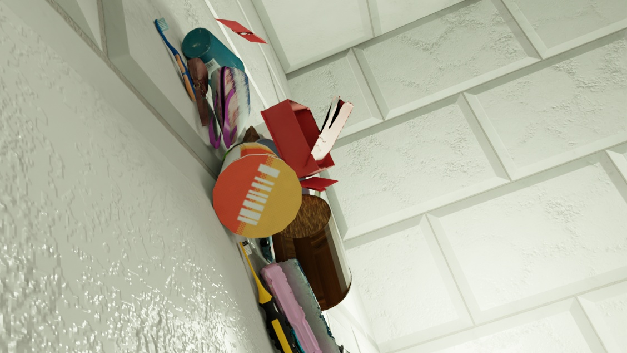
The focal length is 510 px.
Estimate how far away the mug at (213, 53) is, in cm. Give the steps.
Edges: (197, 27), (244, 71)
Real size ≈ 11.4 cm
Apparent size = √((244 − 197)² + (71 − 27)²) = 64 px
Depth = focal length × real size / apparent size = 510 × 11.4 / 64 = 90.8 cm
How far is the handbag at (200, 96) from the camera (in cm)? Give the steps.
Edges: (192, 58), (208, 125)
Real size ≈ 11.4 cm
Apparent size = √((208 − 192)² + (125 − 58)²) = 69 px
Depth = focal length × real size / apparent size = 510 × 11.4 / 69 = 84.3 cm
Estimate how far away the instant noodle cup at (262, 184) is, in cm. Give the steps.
Edges: (256, 142), (256, 238)
Real size ≈ 14.3 cm
Apparent size = 238 − 142 = 96 px
Depth = focal length × real size / apparent size = 510 × 14.3 / 96 = 76.0 cm
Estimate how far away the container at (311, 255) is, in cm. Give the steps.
Edges: (304, 237), (328, 309)
Real size ≈ 12.8 cm
Apparent size = √((328 − 304)² + (309 − 237)²) = 76 px
Depth = focal length × real size / apparent size = 510 × 12.8 / 76 = 85.9 cm
